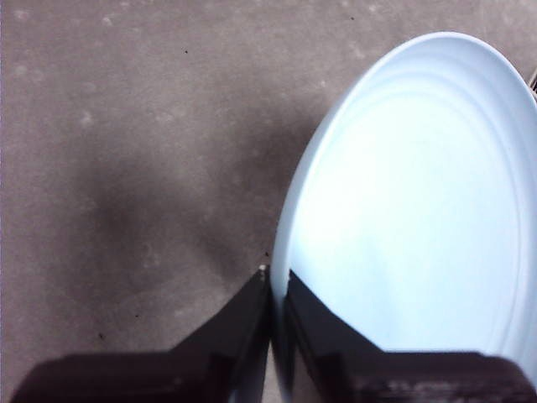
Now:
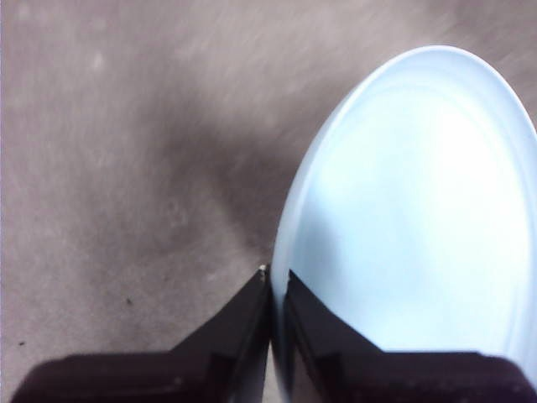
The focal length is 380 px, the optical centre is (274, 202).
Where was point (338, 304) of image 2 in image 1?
hidden
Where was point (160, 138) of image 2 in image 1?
[139, 188]
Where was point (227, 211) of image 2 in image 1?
[196, 255]
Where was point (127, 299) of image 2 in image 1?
[99, 333]
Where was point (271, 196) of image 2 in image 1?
[235, 243]
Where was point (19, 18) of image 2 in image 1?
[14, 75]
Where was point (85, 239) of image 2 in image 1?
[62, 277]
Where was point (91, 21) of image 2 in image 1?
[82, 84]
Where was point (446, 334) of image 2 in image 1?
hidden
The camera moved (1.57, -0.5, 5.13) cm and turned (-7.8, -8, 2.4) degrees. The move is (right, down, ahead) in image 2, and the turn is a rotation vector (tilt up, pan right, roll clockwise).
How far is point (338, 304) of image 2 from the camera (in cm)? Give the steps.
Match in image 1: hidden, so can't triangulate
Depth ≈ 15.8 cm
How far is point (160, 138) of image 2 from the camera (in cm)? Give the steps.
Match in image 1: (139, 188)
Lens distortion: small
Corrected for the turn = (139, 188) rotated by (7.8, 8, -2.4) degrees = (193, 142)
Shift in x = 193 − 160 = 33 px
Pixels from centre = 193 − 274 = -81 px
Depth = (focal length × move right − pixels from centre × move ahead) / shift = (380 × 1.57 − (-81) × 5.13) / 33 = (596.6 − (-415.53)) / 33 = 1012.13 / 33 = 30.7 cm
